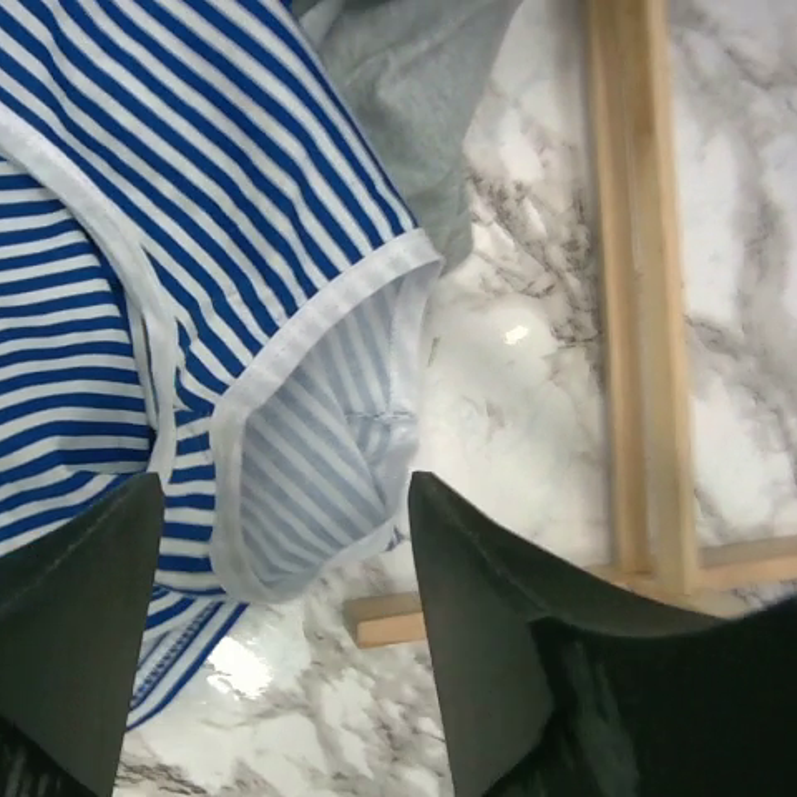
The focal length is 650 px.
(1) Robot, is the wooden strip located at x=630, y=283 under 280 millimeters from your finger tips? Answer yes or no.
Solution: yes
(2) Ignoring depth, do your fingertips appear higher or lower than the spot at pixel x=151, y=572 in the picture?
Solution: higher
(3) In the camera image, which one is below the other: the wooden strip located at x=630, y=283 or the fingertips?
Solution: the fingertips
